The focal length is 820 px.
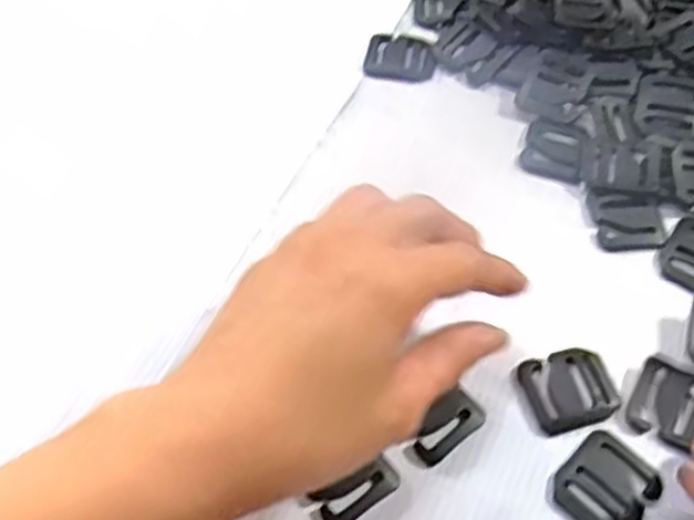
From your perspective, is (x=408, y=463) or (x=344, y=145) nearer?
(x=408, y=463)

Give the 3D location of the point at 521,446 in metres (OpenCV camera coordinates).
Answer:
(0.064, 0.069, 0.298)

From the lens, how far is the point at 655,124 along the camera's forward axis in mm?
378

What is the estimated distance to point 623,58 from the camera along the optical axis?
1.301 ft

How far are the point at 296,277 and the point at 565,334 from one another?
0.133m

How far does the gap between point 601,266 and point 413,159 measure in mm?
97

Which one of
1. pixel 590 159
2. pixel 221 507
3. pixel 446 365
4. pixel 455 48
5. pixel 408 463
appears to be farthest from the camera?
pixel 455 48

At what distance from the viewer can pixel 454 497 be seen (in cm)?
28.7

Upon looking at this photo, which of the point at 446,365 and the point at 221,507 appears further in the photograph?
the point at 446,365

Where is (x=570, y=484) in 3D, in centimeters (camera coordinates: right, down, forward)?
(8.0, 8.0, 28.8)

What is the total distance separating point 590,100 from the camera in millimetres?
387

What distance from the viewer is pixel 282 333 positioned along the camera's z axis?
0.754 ft

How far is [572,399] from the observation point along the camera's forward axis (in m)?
0.305

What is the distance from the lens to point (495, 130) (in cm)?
38.8

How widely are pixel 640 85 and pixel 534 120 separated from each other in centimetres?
5.6

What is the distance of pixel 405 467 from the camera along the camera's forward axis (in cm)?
29.3

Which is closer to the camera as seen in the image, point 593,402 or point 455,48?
point 593,402

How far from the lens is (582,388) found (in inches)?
12.10

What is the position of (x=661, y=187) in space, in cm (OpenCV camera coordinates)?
(14.0, -3.2, 35.7)

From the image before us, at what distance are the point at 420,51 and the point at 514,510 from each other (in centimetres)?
23.4

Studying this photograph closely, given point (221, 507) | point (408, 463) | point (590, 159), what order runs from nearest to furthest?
point (221, 507) → point (408, 463) → point (590, 159)

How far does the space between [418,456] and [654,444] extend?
0.088 meters

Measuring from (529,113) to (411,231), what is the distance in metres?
0.149
